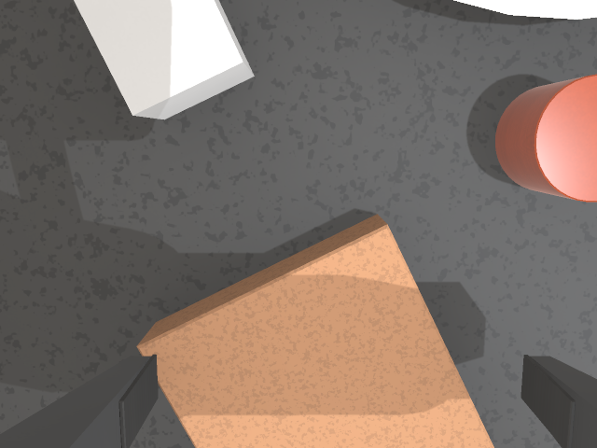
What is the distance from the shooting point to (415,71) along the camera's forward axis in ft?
0.544

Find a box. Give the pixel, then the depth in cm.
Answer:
[316,357], 15.7 cm

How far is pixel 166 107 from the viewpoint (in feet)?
0.490

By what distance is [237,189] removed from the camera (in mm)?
172

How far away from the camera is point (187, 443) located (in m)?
0.186

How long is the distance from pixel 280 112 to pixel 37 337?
11.1 cm

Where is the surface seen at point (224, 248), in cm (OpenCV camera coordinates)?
(-2.4, 0.8, 17.5)

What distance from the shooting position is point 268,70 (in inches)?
6.54

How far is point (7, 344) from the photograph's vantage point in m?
0.181

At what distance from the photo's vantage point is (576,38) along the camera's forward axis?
0.537 feet

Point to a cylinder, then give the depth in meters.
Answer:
(579, 137), 0.139 meters

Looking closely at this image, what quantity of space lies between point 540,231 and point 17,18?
0.585 ft

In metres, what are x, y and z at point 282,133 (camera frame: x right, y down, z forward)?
(-0.005, -0.029, 0.169)

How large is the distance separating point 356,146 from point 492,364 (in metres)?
0.088

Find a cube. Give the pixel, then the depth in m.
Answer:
[166,51], 0.135 m

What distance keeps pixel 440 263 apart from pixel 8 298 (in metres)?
0.144

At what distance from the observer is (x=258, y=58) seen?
166 millimetres
